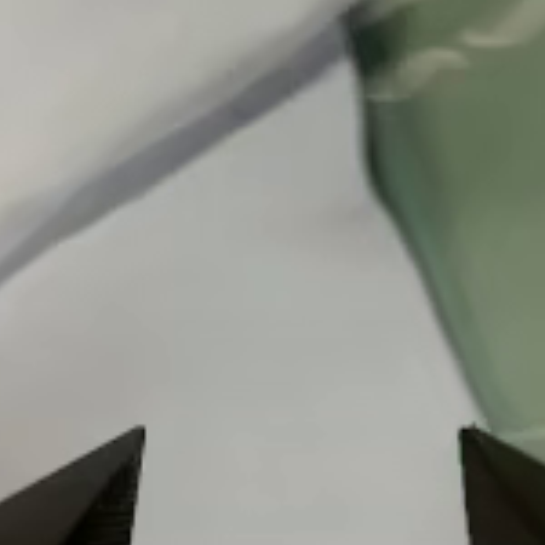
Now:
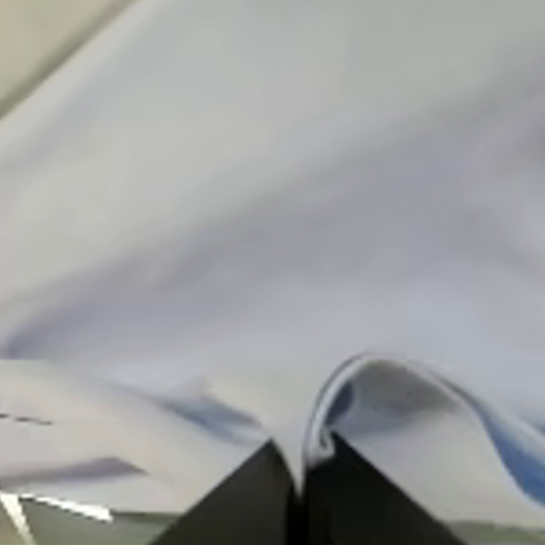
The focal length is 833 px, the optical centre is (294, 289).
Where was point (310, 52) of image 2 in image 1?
out of view
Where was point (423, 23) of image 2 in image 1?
out of view
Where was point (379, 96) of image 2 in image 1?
out of view
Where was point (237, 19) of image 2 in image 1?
out of view
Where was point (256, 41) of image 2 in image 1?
out of view
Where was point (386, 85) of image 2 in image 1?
out of view
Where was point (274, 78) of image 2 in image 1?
out of view
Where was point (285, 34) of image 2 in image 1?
out of view
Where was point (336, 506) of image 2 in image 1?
on the gripper
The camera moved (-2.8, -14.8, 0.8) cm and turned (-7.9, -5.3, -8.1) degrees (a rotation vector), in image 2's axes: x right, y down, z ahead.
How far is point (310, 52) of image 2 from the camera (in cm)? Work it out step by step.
Same point in image 1: out of view, so can't triangulate
Estimated depth ≈ 24.4 cm
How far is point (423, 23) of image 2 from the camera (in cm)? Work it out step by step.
Same point in image 1: out of view, so can't triangulate
Estimated depth ≈ 21.9 cm
